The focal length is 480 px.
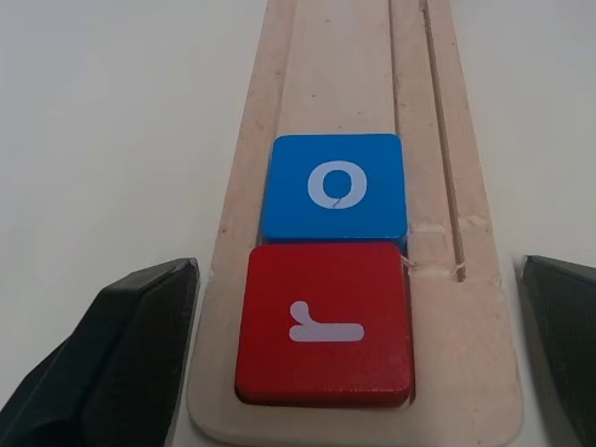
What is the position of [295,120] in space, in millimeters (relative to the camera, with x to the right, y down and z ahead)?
(-1, -27, 126)

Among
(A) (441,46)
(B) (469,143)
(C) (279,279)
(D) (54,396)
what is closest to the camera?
(D) (54,396)

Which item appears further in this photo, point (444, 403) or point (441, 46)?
point (441, 46)

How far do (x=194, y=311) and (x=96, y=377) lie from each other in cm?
3.8

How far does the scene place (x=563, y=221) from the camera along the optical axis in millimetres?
105

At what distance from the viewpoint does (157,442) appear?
0.262 ft

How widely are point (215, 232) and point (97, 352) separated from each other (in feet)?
0.16

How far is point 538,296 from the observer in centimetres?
9.0

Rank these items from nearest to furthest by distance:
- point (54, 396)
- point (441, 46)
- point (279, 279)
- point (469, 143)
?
point (54, 396) < point (279, 279) < point (469, 143) < point (441, 46)

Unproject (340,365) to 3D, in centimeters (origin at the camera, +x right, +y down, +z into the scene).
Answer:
(0.7, 2.3, 7.8)

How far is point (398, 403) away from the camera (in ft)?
0.26

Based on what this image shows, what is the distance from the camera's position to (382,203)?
9.7 centimetres

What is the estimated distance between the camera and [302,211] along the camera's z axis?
9.8 centimetres

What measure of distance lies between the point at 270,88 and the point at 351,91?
22 mm

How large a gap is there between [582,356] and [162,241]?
88 mm

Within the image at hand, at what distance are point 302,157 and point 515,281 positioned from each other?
5.2cm

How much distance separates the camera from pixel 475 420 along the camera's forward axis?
77 millimetres

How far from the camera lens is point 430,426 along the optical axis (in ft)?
0.25

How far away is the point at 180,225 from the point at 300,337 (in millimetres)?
48

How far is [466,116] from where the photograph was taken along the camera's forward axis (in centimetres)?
12.0

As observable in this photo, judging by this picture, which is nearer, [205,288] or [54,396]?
[54,396]

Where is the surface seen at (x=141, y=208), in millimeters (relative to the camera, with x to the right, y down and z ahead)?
(-38, -4, 119)
